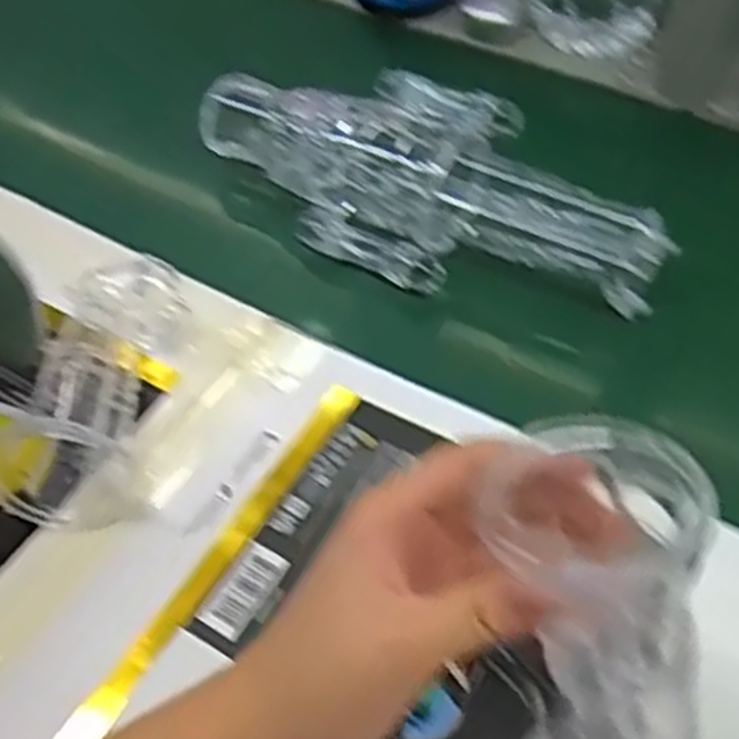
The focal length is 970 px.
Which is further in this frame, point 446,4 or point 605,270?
point 446,4

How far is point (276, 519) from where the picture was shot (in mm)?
489

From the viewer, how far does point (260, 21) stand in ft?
4.241

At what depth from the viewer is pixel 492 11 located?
710 millimetres

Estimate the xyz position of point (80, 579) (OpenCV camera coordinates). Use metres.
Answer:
(-0.133, 0.095, 0.462)

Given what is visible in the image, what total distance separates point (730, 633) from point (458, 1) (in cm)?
50.2

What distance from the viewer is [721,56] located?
62.4cm

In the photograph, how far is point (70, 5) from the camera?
1.266 metres

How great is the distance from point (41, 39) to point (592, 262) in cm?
100.5

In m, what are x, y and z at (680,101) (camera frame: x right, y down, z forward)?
(0.210, -0.181, 0.636)

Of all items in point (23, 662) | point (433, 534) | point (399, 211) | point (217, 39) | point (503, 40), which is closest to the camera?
point (433, 534)

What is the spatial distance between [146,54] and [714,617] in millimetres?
1140

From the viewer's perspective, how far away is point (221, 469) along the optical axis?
0.489 m

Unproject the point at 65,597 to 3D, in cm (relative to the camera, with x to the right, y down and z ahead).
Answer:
(-13.8, 10.2, 45.9)

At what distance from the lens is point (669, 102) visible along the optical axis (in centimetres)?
64.9

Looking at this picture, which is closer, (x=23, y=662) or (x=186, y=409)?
(x=23, y=662)

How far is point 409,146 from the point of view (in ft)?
1.906

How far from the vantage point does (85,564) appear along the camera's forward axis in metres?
0.464

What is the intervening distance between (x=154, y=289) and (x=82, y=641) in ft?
0.567

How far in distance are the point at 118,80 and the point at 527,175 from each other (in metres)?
0.932

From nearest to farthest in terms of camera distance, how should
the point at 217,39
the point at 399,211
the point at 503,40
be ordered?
the point at 399,211
the point at 503,40
the point at 217,39

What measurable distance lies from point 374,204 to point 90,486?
233mm

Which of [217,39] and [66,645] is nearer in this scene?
[66,645]
